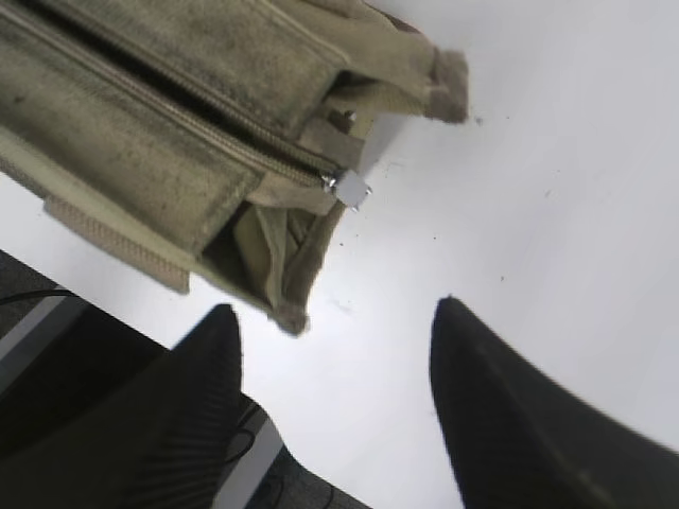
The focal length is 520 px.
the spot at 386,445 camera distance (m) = 0.358
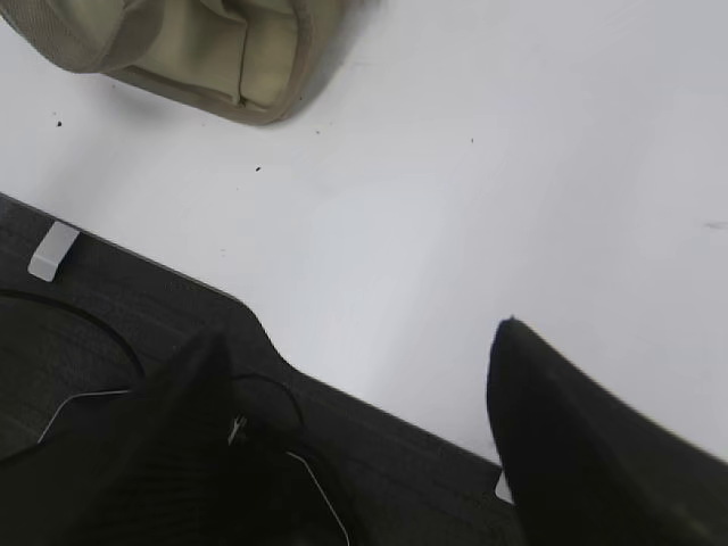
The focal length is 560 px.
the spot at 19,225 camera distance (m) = 1.204
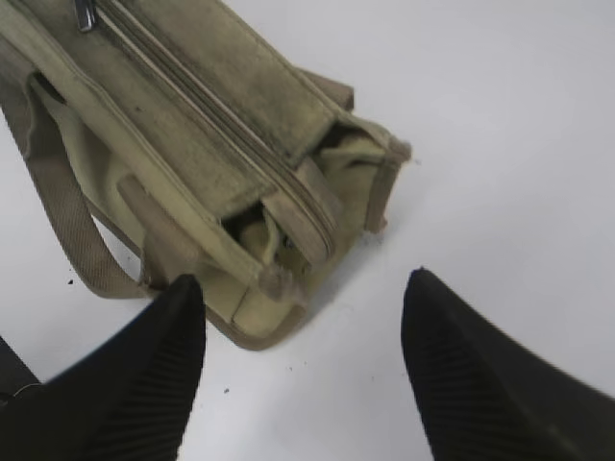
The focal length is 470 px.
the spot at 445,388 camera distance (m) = 0.092
